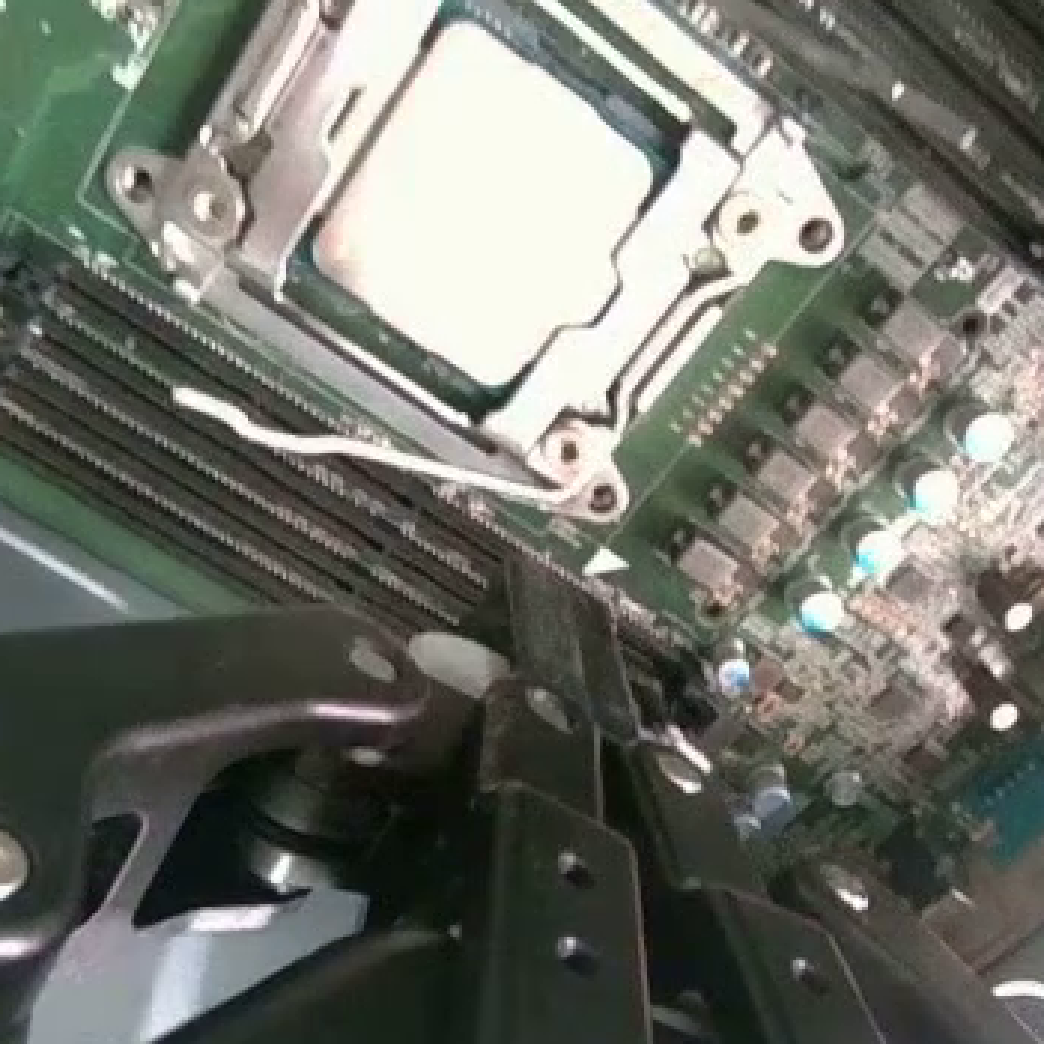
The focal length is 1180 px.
Let's figure out how wide the cpu at (478, 192) is. (in inches)
1.7
Say the depth of the cpu at (478, 192). (in inches)
7.2
